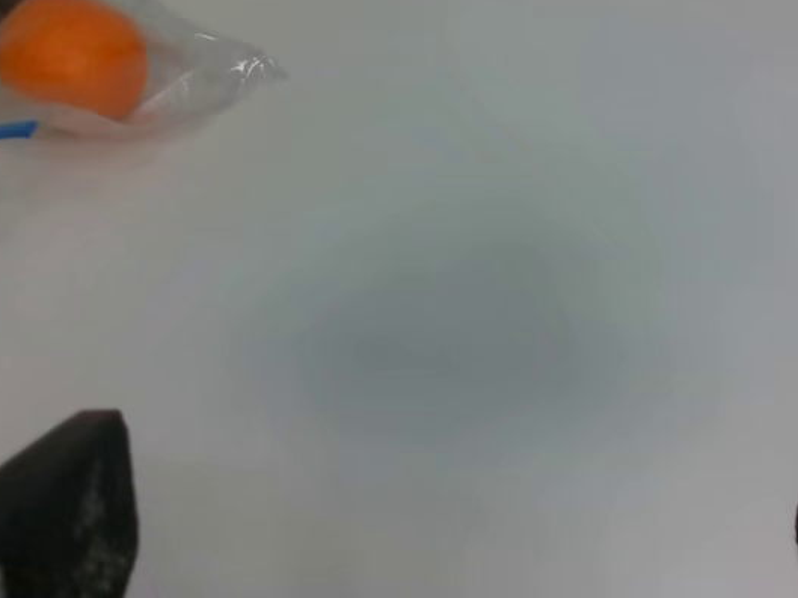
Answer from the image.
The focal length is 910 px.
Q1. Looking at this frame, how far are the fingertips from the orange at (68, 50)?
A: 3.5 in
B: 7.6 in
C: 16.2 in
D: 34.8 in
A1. C: 16.2 in

